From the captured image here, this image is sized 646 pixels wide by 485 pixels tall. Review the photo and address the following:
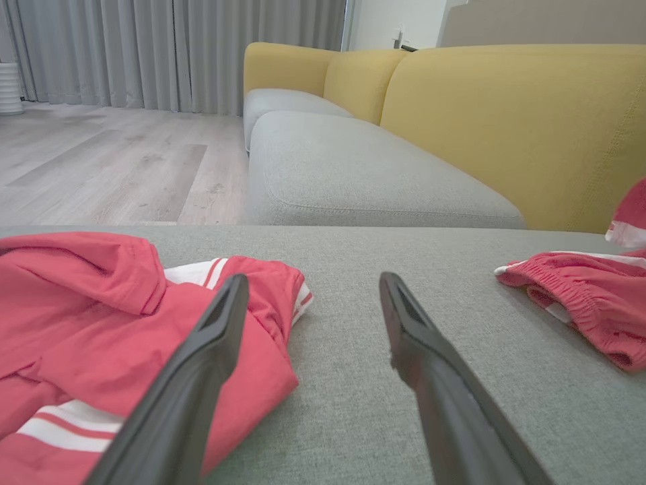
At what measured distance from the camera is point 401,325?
8.6 cm

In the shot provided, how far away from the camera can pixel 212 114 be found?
3260 mm

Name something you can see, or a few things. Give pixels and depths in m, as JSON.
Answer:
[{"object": "wooden floor", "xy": [49, 155], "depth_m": 1.636}, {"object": "shirt", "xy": [83, 302], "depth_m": 0.187}]

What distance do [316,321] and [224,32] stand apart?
11.738 ft

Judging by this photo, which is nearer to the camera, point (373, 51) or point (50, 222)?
point (50, 222)

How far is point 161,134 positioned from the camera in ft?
7.546

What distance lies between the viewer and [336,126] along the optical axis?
3.758ft

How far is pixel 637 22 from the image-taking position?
2.739 ft

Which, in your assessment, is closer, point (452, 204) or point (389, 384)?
point (389, 384)

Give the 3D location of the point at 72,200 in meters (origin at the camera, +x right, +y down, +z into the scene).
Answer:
(-0.965, -0.164, 1.221)

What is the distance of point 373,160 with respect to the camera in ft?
2.510

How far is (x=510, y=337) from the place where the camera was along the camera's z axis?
0.243 meters

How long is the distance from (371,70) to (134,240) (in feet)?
5.773

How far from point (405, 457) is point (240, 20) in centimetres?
368.5

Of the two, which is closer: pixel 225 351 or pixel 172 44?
pixel 225 351

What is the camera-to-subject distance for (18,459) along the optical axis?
4.61 inches

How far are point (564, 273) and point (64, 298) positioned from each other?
0.352 meters

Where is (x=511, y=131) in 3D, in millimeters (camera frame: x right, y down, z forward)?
(464, -275, 827)
